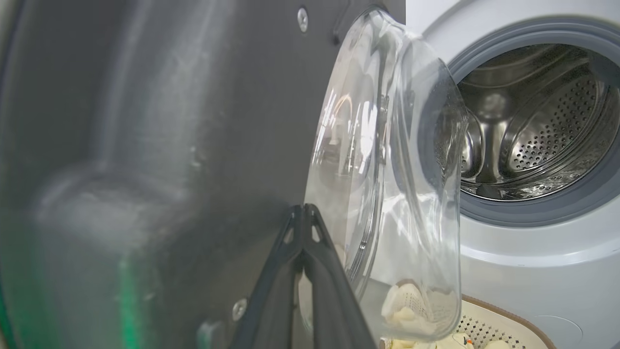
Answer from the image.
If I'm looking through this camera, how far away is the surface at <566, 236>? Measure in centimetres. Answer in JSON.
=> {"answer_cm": 37.8}
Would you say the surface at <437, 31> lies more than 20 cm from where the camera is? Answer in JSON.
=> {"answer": true}
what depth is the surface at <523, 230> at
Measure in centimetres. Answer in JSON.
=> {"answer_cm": 40.8}
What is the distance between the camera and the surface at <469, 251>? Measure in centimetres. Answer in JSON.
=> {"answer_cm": 45.9}
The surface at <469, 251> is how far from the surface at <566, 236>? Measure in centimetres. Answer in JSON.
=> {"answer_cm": 15.3}
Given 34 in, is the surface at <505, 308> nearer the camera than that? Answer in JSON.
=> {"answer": true}
